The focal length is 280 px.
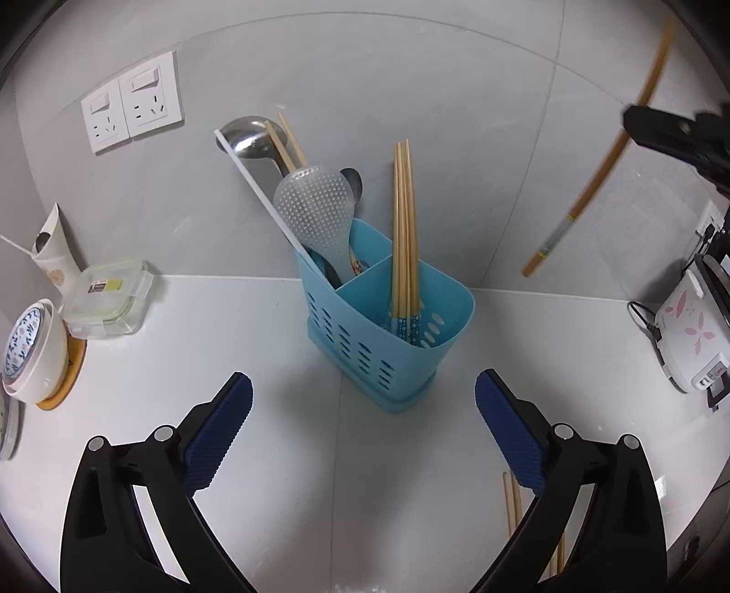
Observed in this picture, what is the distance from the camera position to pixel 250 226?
0.331m

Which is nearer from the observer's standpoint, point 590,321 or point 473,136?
point 473,136

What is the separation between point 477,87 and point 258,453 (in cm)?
42.4

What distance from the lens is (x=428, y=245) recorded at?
350 mm

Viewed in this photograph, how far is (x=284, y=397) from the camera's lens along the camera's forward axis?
11.26 inches

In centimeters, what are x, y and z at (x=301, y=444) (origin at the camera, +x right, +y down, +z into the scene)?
(-6.1, 14.6, 25.4)

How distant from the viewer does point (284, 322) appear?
35.3 centimetres

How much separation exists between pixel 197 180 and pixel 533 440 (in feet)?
1.232

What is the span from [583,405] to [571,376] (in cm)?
4.8

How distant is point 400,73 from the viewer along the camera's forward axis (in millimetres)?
195

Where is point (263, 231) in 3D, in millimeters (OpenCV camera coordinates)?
(-126, -88, 338)

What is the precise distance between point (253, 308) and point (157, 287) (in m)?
0.197

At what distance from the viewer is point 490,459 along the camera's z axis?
9.63 inches

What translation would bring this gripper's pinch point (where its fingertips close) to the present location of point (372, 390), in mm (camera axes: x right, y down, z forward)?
(11, 59, 149)

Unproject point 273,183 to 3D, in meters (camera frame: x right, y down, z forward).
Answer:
(-0.076, -0.100, 0.219)

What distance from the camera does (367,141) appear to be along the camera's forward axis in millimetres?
251

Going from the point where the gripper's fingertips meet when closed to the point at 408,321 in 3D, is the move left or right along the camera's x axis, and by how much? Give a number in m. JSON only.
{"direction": "right", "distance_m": 0.043}

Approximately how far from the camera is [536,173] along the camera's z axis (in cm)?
25.8

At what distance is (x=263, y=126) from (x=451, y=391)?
1.080 feet

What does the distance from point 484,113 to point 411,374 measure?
0.260 meters

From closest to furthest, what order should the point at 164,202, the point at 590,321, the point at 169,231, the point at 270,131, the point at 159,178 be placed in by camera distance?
the point at 270,131 → the point at 159,178 → the point at 164,202 → the point at 169,231 → the point at 590,321

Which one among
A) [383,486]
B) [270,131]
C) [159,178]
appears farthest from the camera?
[159,178]

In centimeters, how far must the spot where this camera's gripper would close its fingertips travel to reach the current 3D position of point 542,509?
10.0

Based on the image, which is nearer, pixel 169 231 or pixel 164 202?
pixel 164 202

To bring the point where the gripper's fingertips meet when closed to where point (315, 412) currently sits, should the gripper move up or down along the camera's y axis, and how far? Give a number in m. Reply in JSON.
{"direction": "down", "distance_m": 0.084}

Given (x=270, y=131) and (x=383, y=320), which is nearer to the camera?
(x=270, y=131)

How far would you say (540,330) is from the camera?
1.187 feet
